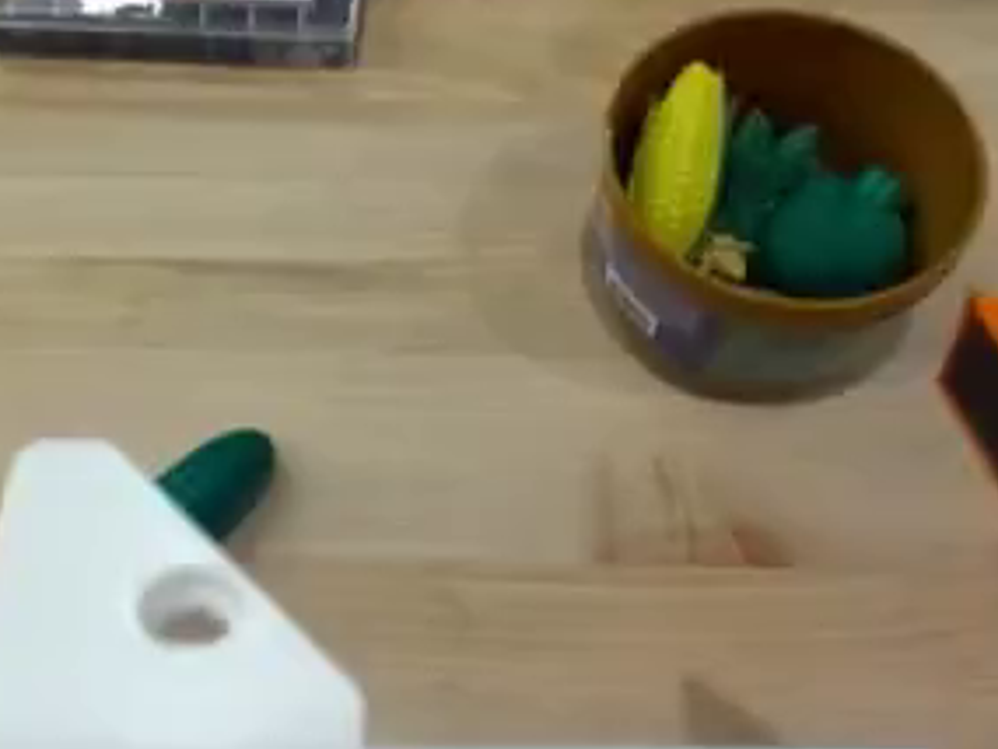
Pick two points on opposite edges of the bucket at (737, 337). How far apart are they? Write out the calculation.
Real size ≈ 15.6 cm
Opposite edges: (753, 398), (820, 19)
Size in the image = √((820 - 753)² + (398 - 19)²) = 385 px
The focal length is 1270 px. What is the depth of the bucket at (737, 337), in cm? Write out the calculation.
Distance from the camera = focal length · real size / size in the image = 1270 · 15.6 / 385 = 51.5 cm
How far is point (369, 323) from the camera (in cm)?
57.0
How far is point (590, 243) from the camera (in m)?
0.56
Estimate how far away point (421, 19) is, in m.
0.67
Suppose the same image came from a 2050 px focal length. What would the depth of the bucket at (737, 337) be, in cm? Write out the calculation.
Distance from the camera = focal length · real size / size in the image = 2050 · 15.6 / 385 = 83.1 cm
